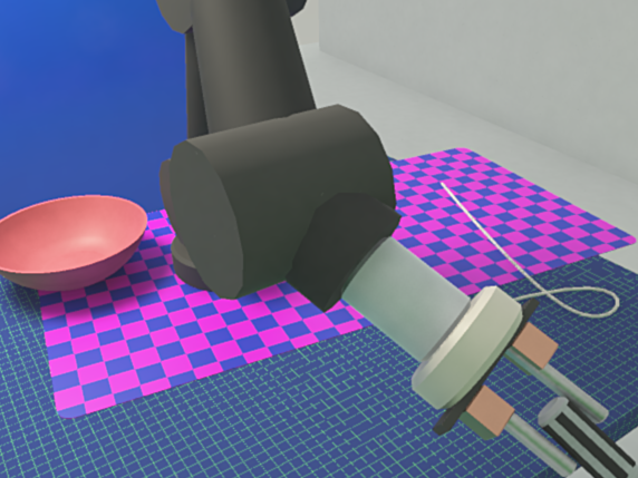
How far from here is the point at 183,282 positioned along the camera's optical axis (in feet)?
2.441

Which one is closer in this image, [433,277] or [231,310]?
[433,277]

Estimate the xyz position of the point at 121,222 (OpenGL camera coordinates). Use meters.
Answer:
(-0.250, 0.021, -0.813)

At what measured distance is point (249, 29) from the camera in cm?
46.2

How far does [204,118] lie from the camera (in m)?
0.631

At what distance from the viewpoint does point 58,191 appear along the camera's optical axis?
3.776 ft

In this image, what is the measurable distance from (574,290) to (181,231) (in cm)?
46.5

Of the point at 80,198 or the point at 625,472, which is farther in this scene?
the point at 80,198

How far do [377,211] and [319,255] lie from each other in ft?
0.150

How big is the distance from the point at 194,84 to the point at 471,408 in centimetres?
40.1

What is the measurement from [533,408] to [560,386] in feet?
0.604

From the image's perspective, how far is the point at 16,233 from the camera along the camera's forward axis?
30.77 inches

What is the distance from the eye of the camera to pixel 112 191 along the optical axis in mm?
1208

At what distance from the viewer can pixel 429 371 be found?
1.212ft

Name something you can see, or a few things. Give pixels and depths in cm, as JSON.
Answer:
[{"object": "screwdriver", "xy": [593, 450], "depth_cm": 37.1}, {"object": "bowl", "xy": [65, 242], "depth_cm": 81.1}]

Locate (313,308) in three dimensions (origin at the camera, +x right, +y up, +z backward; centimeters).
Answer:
(-0.6, -7.4, -69.5)

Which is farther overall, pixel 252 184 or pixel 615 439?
pixel 615 439

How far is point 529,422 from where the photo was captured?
546mm
